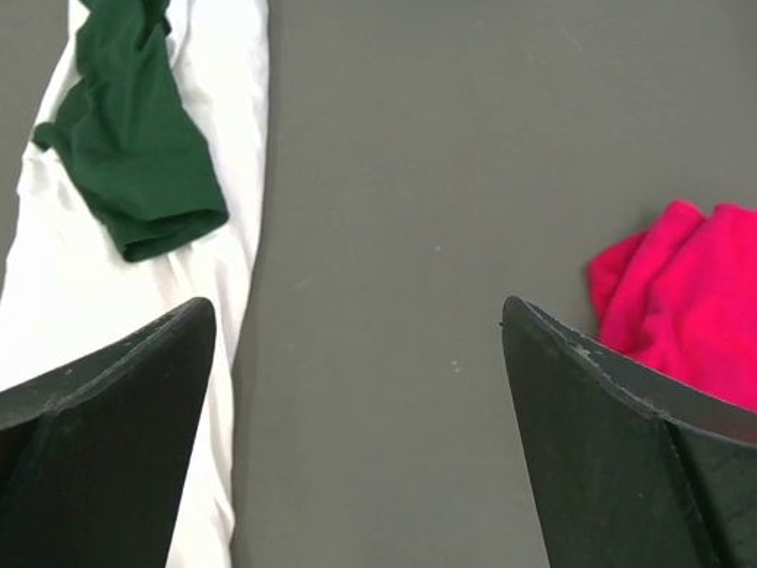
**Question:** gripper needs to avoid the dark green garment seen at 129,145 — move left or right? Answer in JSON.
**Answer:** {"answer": "right"}

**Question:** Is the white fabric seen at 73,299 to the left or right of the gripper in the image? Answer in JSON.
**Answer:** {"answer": "left"}

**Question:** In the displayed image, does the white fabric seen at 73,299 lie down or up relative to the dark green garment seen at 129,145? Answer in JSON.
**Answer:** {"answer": "down"}

